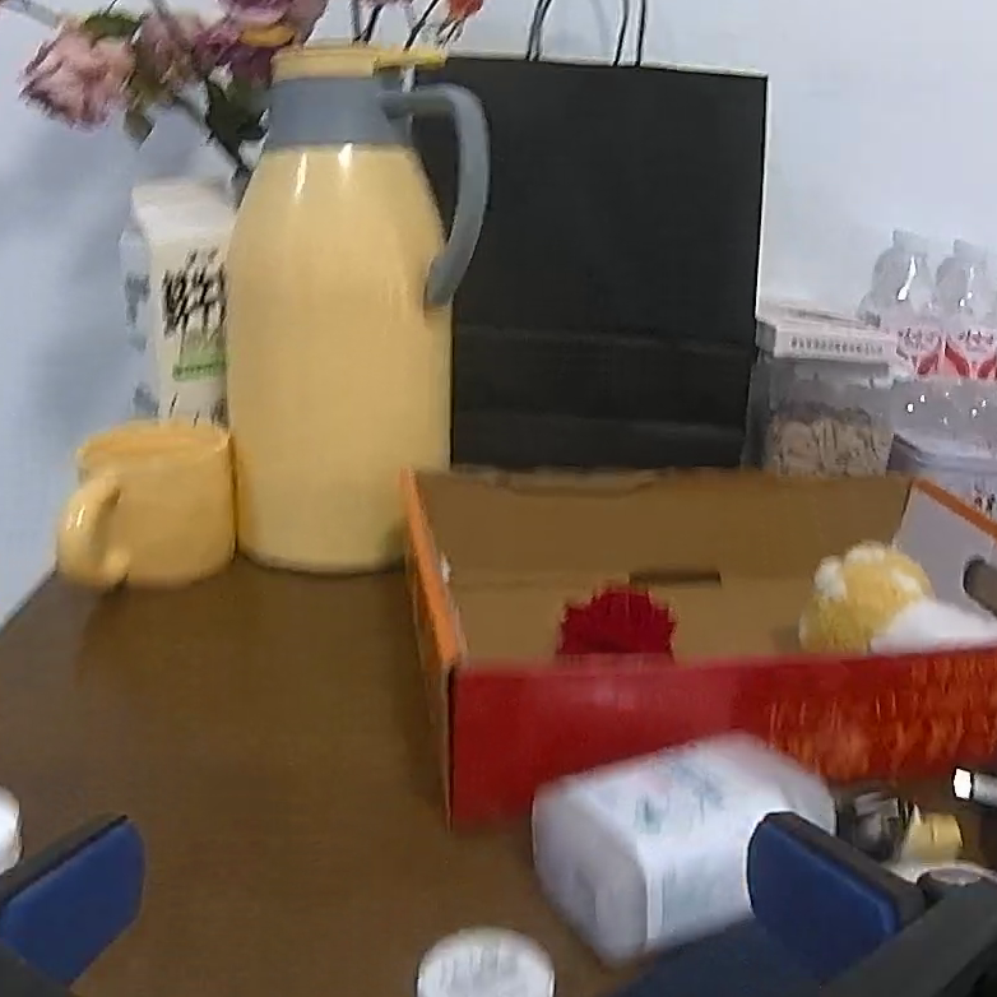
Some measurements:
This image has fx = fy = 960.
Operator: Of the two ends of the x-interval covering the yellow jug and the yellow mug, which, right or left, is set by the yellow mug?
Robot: left
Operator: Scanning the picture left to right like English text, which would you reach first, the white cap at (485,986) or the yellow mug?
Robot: the yellow mug
